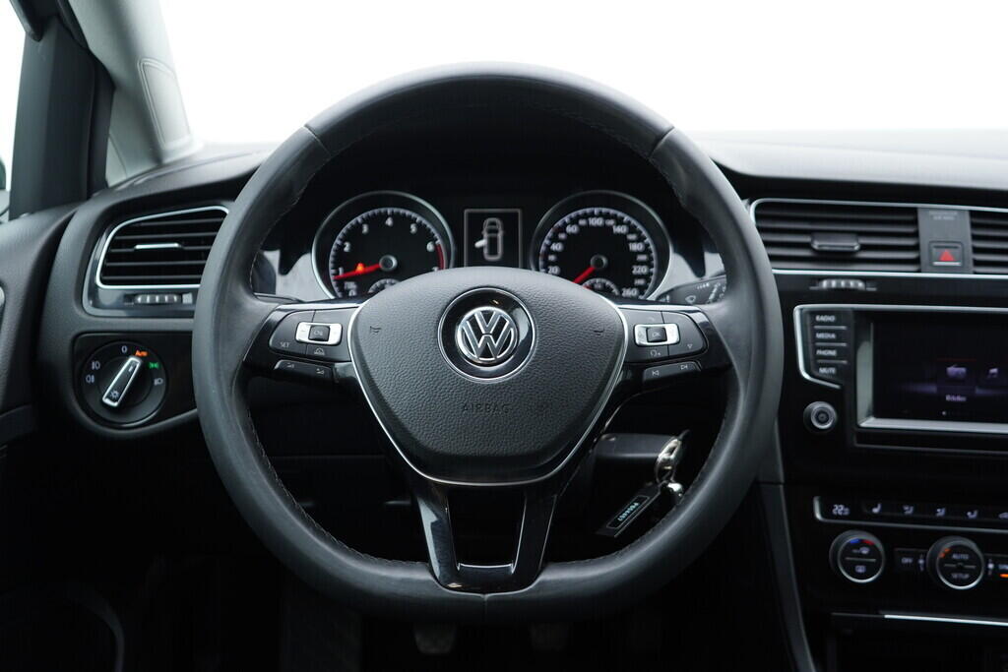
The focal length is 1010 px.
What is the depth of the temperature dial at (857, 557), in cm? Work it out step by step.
Opposite edges: (830, 556), (885, 556)
Actual span ≈ 4.3 cm
Span in the image = 885 - 830 = 55 px
Depth = focal length · actual span / span in the image = 1010 · 4.3 / 55 = 79.0 cm
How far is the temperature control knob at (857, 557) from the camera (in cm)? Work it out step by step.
Opposite edges: (830, 557), (885, 557)
Actual span ≈ 4.3 cm
Span in the image = 885 - 830 = 55 px
Depth = focal length · actual span / span in the image = 1010 · 4.3 / 55 = 79.0 cm
